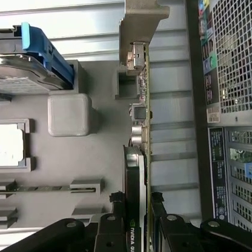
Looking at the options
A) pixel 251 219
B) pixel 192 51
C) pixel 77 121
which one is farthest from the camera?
pixel 192 51

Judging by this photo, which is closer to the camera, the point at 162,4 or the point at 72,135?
the point at 72,135

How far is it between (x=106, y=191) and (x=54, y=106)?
173mm

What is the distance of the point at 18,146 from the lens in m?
0.286

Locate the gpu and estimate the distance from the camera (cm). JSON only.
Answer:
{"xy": [144, 107], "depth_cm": 15.5}

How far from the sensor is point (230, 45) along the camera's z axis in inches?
8.64

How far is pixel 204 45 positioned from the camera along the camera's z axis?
28.2cm

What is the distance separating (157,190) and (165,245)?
8.77 inches

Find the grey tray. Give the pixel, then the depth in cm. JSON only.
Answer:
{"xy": [106, 161], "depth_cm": 30.4}

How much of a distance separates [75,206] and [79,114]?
18.1 cm

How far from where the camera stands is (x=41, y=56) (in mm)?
168

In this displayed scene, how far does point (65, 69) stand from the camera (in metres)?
0.232

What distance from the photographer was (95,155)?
304 millimetres

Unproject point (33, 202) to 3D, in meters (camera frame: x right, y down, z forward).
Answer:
(-0.118, 0.098, 0.301)

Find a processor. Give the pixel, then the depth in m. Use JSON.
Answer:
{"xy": [5, 145], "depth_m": 0.285}

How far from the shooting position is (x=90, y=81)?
0.303 metres

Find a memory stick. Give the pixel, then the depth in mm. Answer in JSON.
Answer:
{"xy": [34, 187], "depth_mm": 294}

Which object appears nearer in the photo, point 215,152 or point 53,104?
point 53,104

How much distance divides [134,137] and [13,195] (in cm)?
22.0

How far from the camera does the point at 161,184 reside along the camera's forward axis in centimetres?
30.9

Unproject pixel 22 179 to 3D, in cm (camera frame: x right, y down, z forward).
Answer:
(-13.2, 6.8, 30.1)
